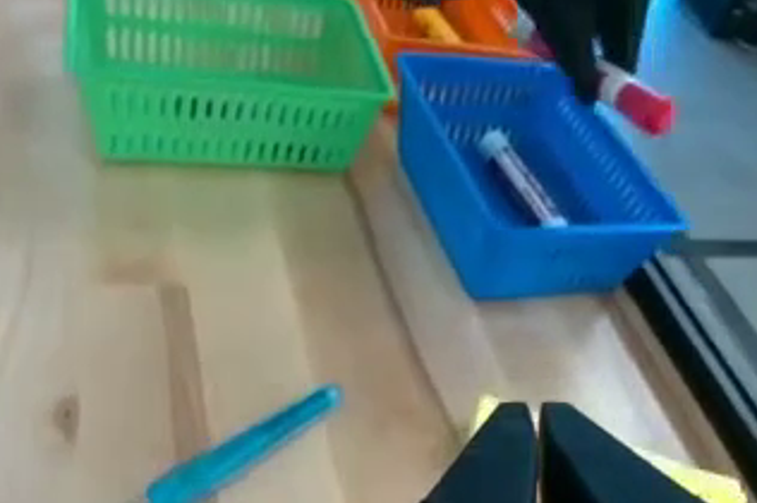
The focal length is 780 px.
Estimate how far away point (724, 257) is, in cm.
205.3
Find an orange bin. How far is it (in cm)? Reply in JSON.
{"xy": [482, 15], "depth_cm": 55.0}
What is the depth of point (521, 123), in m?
0.49
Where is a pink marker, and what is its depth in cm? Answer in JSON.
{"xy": [648, 108], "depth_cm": 34.9}
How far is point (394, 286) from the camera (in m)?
0.38
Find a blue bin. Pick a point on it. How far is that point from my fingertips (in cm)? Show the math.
Where the fingertips would meet: pixel (550, 442), depth ≈ 10.9 cm
Blue bin: pixel (465, 97), depth ≈ 46.1 cm
Forward = object depth - fingertip depth = 46.1 - 10.9 = 35.2 cm
Right of the fingertips ≈ -1.6 cm
Down from the fingertips ≈ -14.3 cm
Distance = √(forward² + right² + down²) = √(35.2² + (-1.6)² + (-14.3)²) = 38.0 cm
